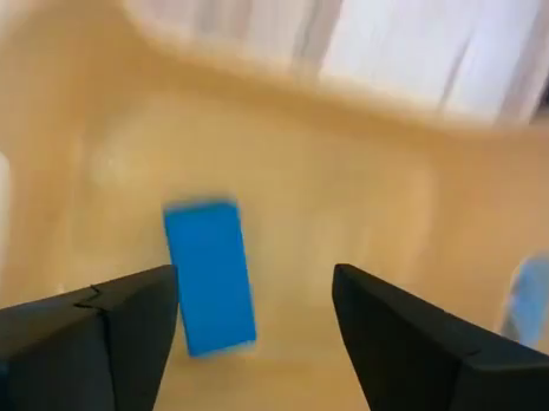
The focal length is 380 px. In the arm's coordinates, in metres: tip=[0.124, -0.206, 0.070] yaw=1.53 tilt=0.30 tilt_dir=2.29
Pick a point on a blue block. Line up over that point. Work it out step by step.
Blue block: at (210, 278)
Where the gripper would land: (217, 243)
Error right in the image ≈ -0.003 m
Error up in the image ≈ -0.015 m
Image right, in the arm's axes = (cos(yaw), sin(yaw)) = (cos(1.53), sin(1.53)) = (0.041, 0.999)
Image up, in the arm's axes = (-sin(yaw), cos(yaw)) = (-0.999, 0.041)
Move = error right · image right + error up · image up = -0.003 · (0.041, 0.999) + (-0.015) · (-0.999, 0.041) = (0.015, -0.004) m
Target = tip + move = (0.124, -0.206) + (0.015, -0.004) = (0.139, -0.210) m
Distance to move = √(0.015² + (-0.004)²) = 0.016 m
Lined up before moving (within 0.02 m)? 0.016 < 0.02, so yes
